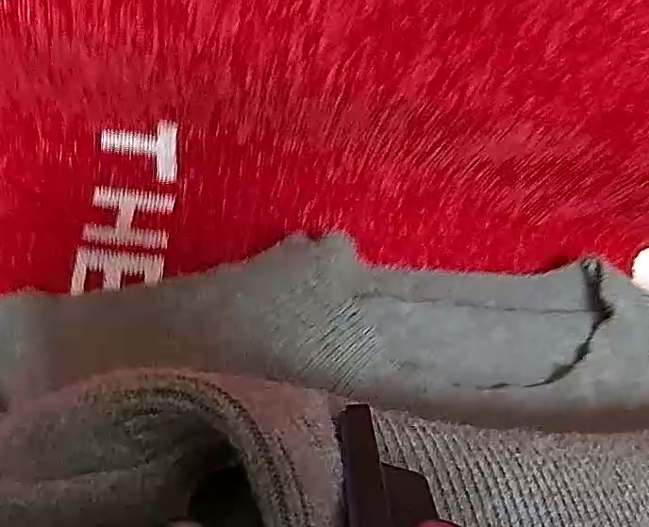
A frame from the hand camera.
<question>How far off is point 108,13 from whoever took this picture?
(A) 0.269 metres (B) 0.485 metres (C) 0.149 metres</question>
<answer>C</answer>
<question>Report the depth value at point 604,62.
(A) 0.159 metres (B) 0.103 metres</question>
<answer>A</answer>
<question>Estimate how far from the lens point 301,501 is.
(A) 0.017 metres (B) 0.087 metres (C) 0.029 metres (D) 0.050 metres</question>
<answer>B</answer>
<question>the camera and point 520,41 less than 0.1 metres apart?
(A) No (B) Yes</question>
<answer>A</answer>
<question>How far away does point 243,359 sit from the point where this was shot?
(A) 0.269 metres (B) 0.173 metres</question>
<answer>B</answer>
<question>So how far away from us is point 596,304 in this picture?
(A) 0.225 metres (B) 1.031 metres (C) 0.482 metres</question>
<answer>A</answer>
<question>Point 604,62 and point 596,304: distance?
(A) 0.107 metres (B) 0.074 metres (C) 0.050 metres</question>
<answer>A</answer>
